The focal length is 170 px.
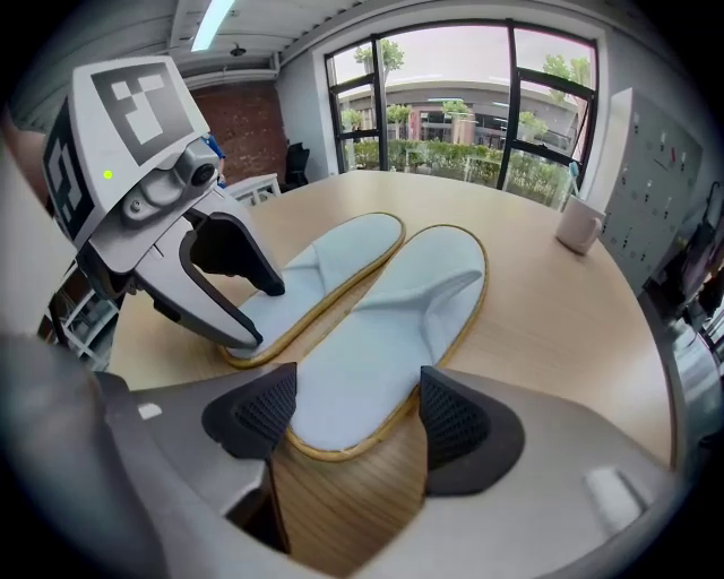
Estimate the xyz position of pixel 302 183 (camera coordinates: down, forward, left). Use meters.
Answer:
(-1.569, 2.365, 0.895)

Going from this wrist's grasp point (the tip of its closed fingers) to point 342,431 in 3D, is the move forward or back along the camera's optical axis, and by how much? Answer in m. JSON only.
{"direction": "back", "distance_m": 0.031}

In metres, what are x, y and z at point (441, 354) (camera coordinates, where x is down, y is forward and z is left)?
(0.046, 0.100, -0.053)

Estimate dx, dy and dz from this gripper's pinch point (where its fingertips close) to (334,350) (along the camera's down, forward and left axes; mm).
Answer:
(-10, 1, 10)

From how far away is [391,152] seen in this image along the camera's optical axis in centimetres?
212.9

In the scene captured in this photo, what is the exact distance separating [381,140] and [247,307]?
9.227ft

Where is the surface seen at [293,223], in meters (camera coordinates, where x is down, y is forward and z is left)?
(-0.120, 0.314, 0.131)

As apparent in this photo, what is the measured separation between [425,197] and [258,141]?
361.4 centimetres

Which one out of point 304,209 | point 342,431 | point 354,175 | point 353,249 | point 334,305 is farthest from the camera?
point 354,175

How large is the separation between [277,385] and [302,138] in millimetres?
3693

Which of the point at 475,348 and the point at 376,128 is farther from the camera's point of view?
the point at 376,128

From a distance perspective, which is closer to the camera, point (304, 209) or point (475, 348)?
point (475, 348)

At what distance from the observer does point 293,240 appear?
0.852ft

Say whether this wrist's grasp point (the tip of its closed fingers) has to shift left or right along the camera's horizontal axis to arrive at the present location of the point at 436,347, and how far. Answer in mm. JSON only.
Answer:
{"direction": "right", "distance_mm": 57}

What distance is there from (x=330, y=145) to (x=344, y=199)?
2.95 m

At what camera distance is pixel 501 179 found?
1.44 metres

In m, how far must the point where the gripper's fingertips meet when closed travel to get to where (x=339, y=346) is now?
0.01

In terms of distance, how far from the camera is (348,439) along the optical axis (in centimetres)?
7.3

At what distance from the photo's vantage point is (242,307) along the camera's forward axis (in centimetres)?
15.7

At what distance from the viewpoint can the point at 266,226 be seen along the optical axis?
321 millimetres

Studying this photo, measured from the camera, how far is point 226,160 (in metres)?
2.03

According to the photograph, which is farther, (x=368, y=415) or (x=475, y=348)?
(x=475, y=348)

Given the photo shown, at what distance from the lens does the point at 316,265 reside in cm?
17.5

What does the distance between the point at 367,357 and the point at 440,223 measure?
0.852 feet

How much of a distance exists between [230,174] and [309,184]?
2.98 metres

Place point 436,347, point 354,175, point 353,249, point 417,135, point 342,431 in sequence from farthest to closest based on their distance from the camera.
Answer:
1. point 417,135
2. point 354,175
3. point 353,249
4. point 436,347
5. point 342,431

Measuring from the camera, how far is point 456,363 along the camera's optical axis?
0.11 meters
